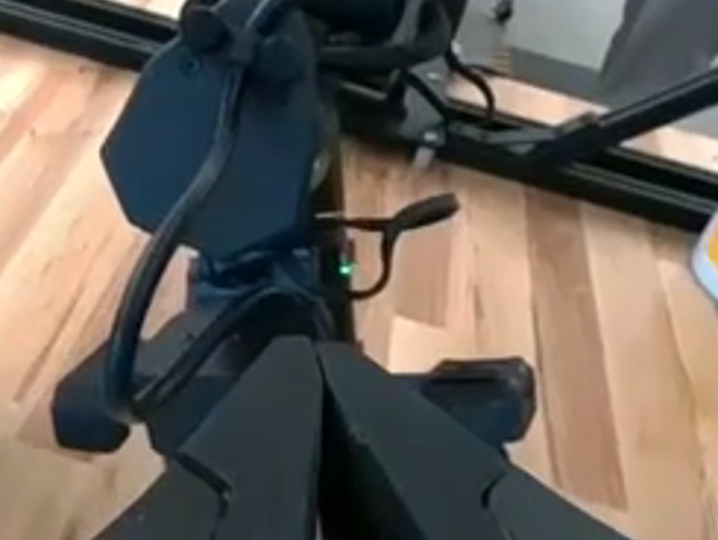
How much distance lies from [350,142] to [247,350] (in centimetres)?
44.4

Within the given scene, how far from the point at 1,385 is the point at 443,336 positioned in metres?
0.264

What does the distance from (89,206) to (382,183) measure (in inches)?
8.72

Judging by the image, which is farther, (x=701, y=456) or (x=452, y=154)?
(x=452, y=154)

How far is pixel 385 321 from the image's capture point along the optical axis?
58.2cm

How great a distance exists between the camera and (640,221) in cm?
76.7

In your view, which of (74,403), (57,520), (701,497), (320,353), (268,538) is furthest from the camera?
(701,497)

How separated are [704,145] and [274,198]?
682 mm

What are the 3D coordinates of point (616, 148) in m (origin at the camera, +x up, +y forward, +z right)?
(0.101, 0.812, 0.207)

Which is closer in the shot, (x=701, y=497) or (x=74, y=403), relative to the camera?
(x=74, y=403)

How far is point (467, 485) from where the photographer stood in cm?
7.2

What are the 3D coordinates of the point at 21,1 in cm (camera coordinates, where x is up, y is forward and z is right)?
(22.6, 75.9, -28.4)

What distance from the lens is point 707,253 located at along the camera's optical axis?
711 millimetres

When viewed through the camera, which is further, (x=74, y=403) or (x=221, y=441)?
(x=74, y=403)

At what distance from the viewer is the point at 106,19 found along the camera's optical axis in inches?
30.08

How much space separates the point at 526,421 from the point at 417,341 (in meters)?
0.244

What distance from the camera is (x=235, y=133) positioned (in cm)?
27.8

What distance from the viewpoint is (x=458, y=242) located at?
67.3 cm

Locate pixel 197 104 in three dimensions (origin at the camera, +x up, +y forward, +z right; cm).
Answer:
(4.9, 27.7, -4.8)

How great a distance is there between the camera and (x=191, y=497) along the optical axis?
6.8 centimetres

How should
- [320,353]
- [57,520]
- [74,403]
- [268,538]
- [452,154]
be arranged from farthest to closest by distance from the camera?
[452,154] → [57,520] → [74,403] → [320,353] → [268,538]

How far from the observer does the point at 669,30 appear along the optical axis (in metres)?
1.932
